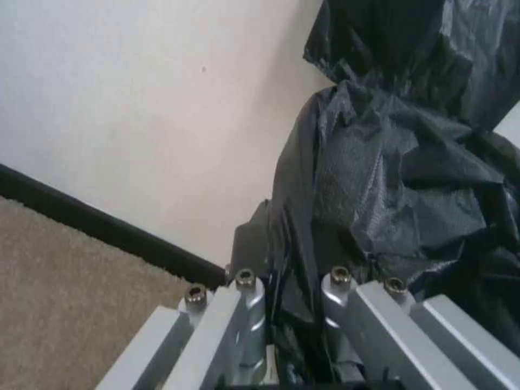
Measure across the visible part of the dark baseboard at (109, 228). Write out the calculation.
True size ≈ 4.7 cm
Endpoints: (104, 241), (114, 218)
Size in the image = √((114 - 104)² + (241 - 218)²) = 25 px
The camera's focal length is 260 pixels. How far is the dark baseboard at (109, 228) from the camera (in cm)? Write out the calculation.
Depth = focal length × true size / size in the image = 260 × 4.7 / 25 = 48.9 cm
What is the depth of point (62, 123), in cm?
42.2
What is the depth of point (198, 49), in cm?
36.4
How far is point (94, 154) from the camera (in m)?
0.446
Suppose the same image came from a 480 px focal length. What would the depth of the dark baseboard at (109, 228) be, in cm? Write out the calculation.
Depth = focal length × true size / size in the image = 480 × 4.7 / 25 = 90.2 cm
